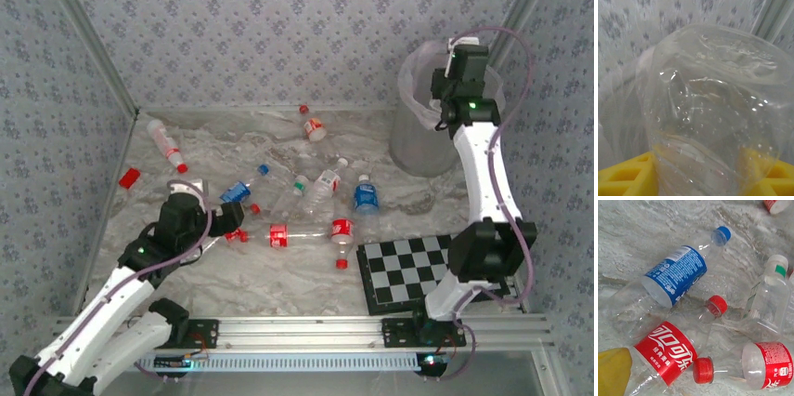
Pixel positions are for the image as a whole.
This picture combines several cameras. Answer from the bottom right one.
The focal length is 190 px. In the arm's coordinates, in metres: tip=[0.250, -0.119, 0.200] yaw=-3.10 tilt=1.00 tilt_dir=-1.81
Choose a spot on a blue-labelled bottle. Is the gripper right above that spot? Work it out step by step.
Blue-labelled bottle: at (676, 275)
Spot straight below the gripper: (675, 373)
Gap right in the image ≈ -0.011 m
Gap up in the image ≈ 0.116 m
Image right, in the arm's axes = (cos(yaw), sin(yaw)) = (cos(-3.10), sin(-3.10)) = (-0.999, -0.042)
Image up, in the arm's axes = (-sin(yaw), cos(yaw)) = (0.042, -0.999)
Move = gap right × image right + gap up × image up = -0.011 × (-0.999, -0.042) + 0.116 × (0.042, -0.999) = (0.016, -0.115) m
New position = tip + move = (0.250, -0.119) + (0.016, -0.115) = (0.266, -0.234) m
Distance to move = √(0.016² + (-0.115)²) = 0.116 m
Lined up (within 0.02 m)? 0.116 ≥ 0.02, so no
